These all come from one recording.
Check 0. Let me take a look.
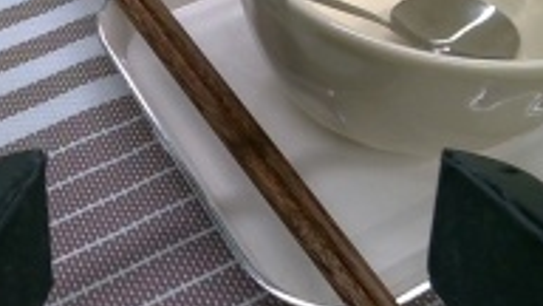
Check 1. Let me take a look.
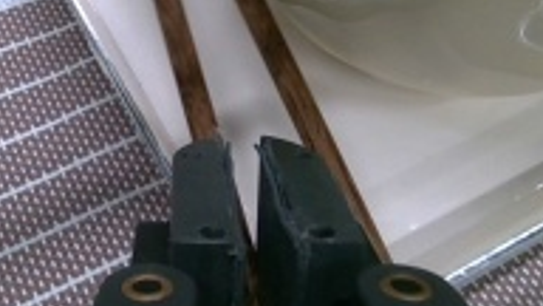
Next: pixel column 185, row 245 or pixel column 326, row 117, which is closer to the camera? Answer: pixel column 185, row 245
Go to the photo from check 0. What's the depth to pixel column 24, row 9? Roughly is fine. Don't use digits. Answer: nine inches
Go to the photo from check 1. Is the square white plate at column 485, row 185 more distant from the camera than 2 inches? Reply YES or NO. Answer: YES
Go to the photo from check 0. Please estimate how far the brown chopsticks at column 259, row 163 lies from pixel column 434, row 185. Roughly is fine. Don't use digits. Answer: two inches
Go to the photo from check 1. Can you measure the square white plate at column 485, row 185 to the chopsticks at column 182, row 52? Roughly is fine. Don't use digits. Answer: three inches
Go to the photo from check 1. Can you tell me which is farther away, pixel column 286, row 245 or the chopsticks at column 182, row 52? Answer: the chopsticks at column 182, row 52
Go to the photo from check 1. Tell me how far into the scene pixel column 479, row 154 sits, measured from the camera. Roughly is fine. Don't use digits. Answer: six inches
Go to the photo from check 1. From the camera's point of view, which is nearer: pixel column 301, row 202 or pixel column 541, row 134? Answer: pixel column 301, row 202
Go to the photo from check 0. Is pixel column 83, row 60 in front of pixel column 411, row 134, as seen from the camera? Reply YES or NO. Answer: NO
